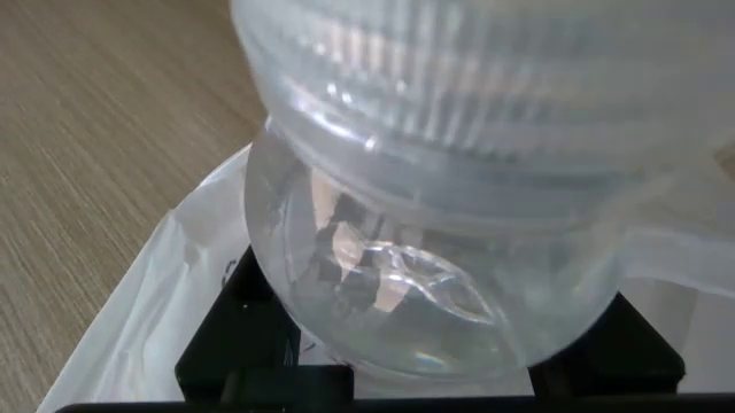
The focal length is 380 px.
Depth estimate for the surface at column 45, row 92, please.

24.7 cm

Give the 3D distance separating the surface at column 21, row 224 and the surface at column 45, row 92.

10.0 cm

Quick one: depth of the surface at column 671, row 328?

19.7 cm

The surface at column 43, row 70 is less than 40 cm from camera, true?

yep

Where along the depth axis is the surface at column 240, row 60, counting from the camera?

27.0 cm

Depth reading at the surface at column 64, row 123?

23.5 cm

How far does the camera sit from the surface at column 45, row 182?

21.5 cm

